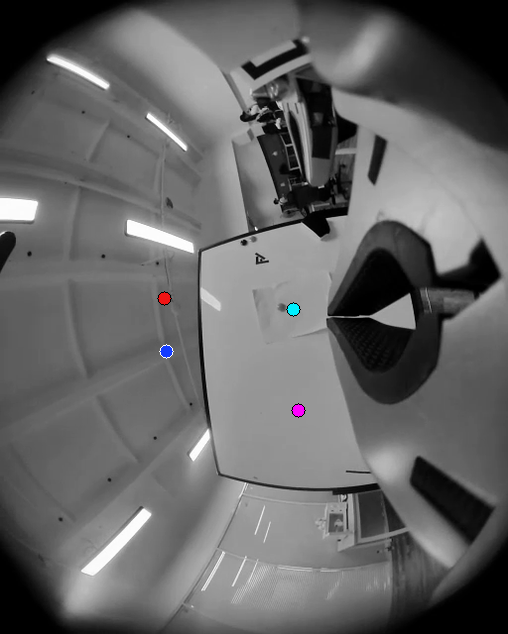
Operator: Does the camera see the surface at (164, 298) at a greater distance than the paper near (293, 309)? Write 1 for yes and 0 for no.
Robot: 1
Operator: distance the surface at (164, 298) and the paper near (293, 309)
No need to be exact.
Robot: 11 feet or so.
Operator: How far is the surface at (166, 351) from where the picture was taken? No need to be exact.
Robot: I'd say 9 feet.
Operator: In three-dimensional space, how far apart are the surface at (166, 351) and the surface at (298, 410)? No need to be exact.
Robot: My estimate is 10 feet.
